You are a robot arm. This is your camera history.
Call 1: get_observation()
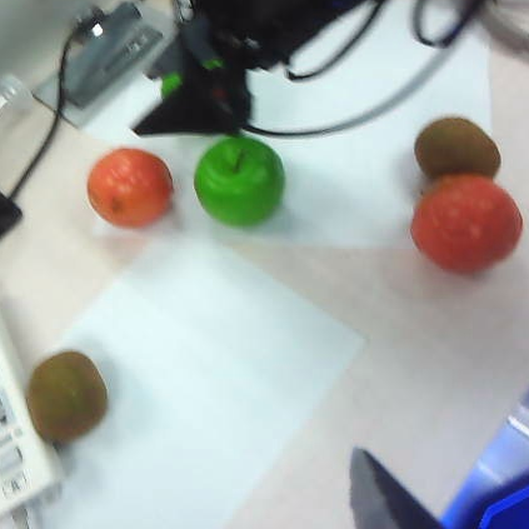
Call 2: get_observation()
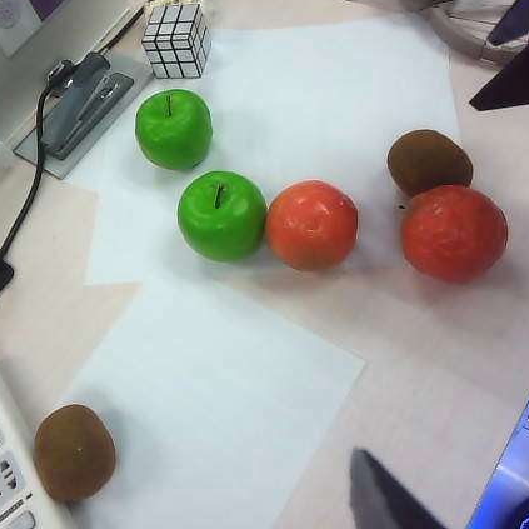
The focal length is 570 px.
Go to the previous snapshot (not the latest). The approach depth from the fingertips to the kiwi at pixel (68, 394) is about 25 cm.
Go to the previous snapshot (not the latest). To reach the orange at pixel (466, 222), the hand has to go right.
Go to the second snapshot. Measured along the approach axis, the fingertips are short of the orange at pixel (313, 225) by 33 cm.
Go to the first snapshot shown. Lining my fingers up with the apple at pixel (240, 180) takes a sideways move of 5 cm right.
